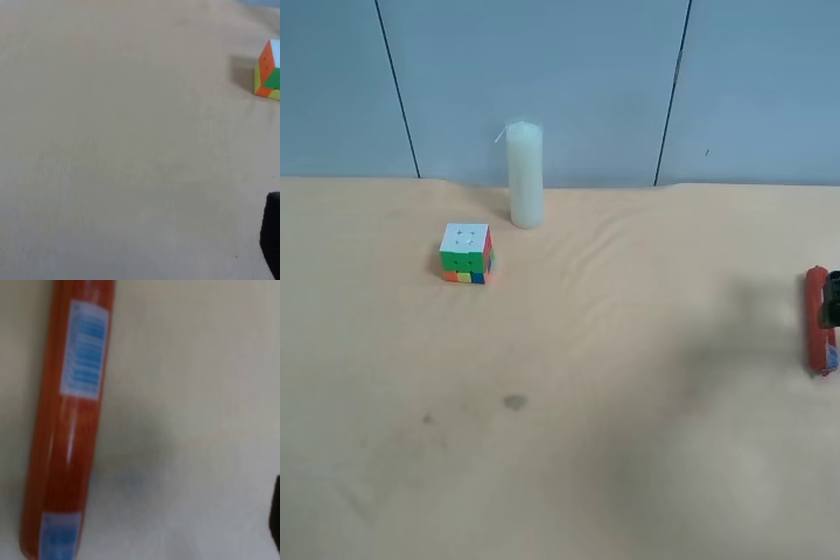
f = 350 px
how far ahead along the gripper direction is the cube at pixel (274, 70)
342 mm
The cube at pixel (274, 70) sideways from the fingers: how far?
Right: 210 mm
